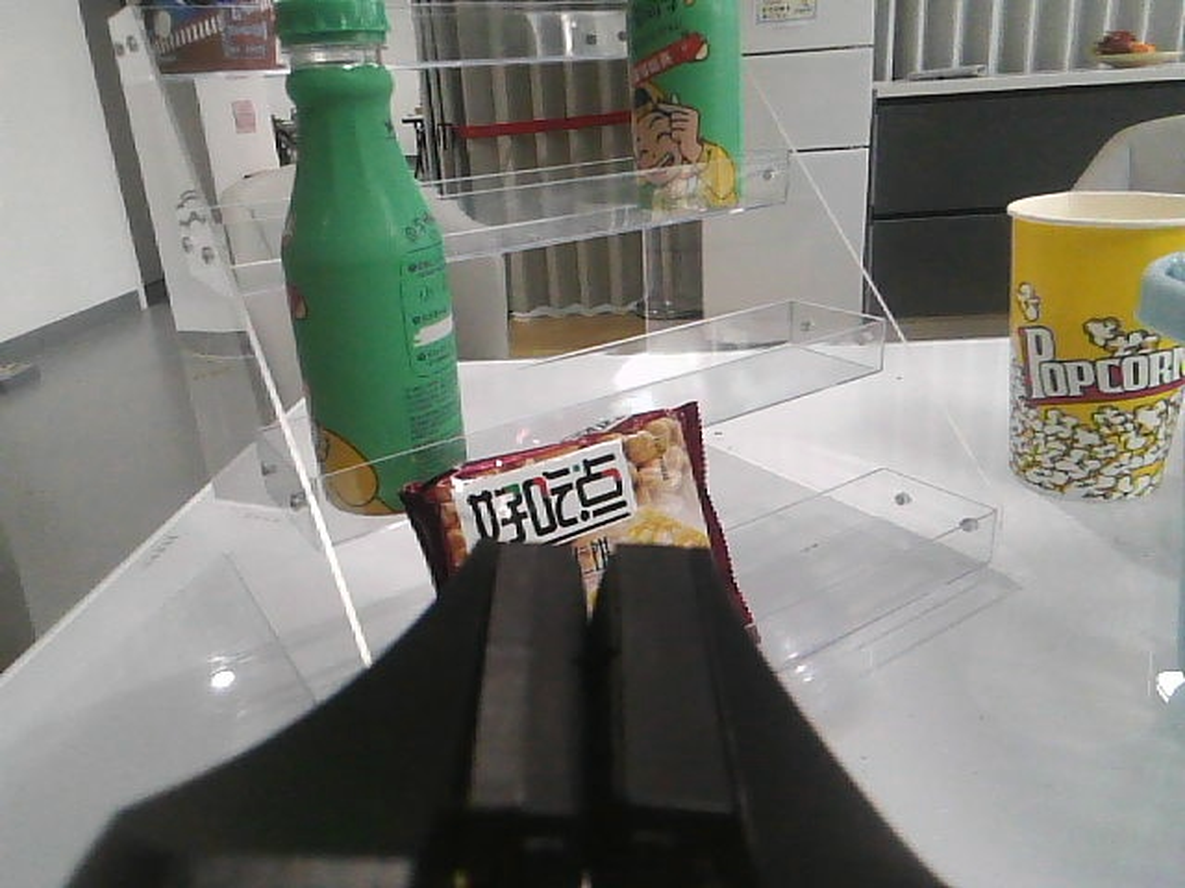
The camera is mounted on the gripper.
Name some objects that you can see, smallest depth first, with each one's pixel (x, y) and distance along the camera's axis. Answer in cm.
- green bottle: [363, 252]; 35.2 cm
- brown snack bag: [639, 478]; 39.4 cm
- green snack can: [684, 54]; 51.0 cm
- yellow popcorn bucket: [1095, 393]; 54.5 cm
- white chair: [1148, 156]; 154.8 cm

